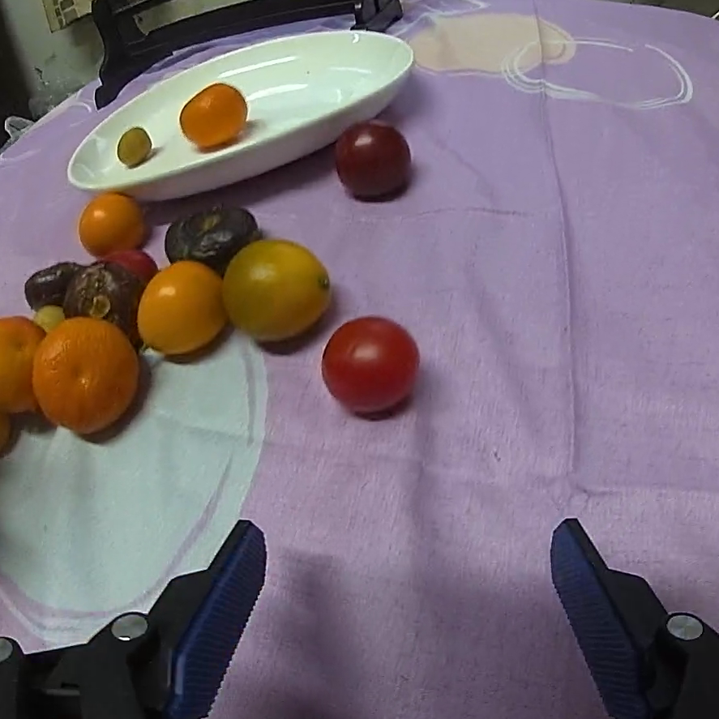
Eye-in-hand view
Is the red tomato located at (368, 360)'s width bigger than 4 cm? True or false? False.
What's the straight distance from the orange located at (84, 363) over to the purple cloth located at (688, 331)? 22.1 cm.
Depth reading at the red tomato located at (368, 360)? 14.4 cm.
